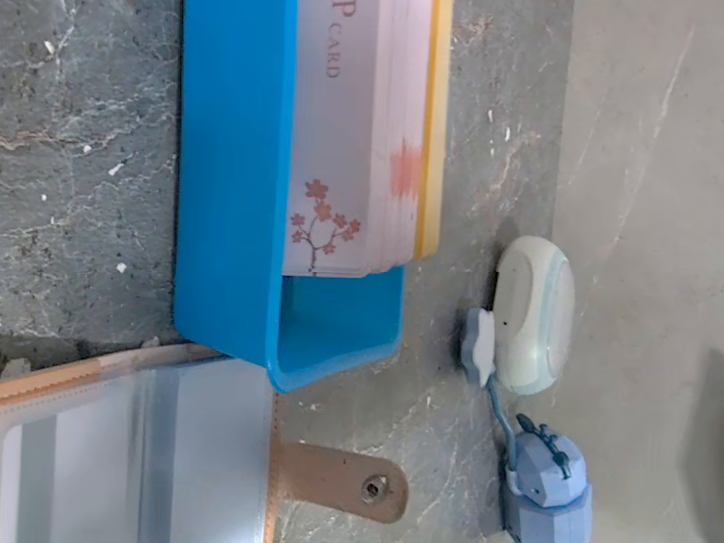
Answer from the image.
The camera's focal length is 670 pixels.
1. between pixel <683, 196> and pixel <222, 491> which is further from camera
Pixel <683, 196> is the more distant one.
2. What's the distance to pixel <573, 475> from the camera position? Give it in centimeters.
58.1 cm or so.
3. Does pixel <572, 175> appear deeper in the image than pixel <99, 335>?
yes
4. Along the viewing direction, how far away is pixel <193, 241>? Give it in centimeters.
19.3 cm, roughly.
